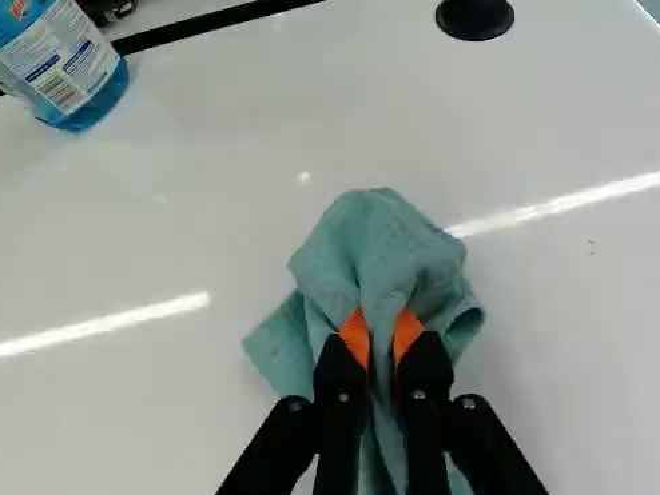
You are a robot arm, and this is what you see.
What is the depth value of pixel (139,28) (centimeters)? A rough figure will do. 45 centimeters
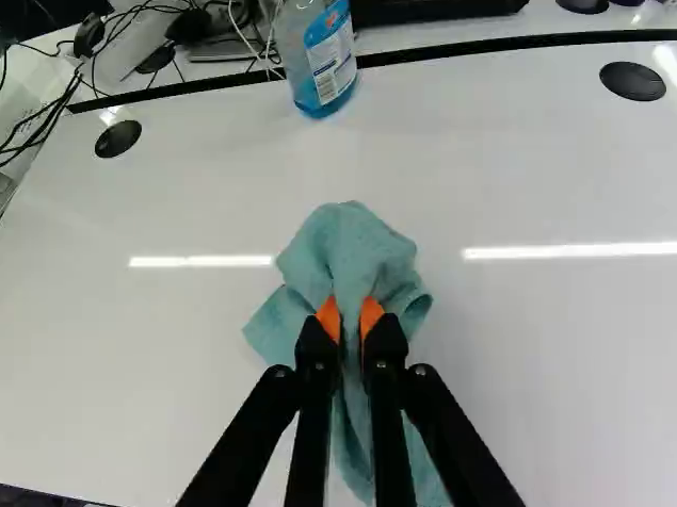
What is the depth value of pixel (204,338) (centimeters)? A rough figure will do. 28 centimeters
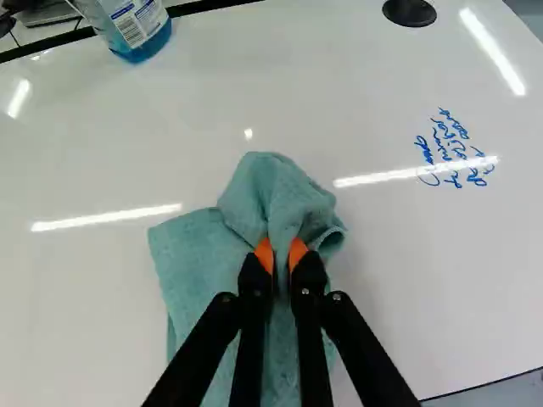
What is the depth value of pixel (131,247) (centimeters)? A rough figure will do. 22 centimeters
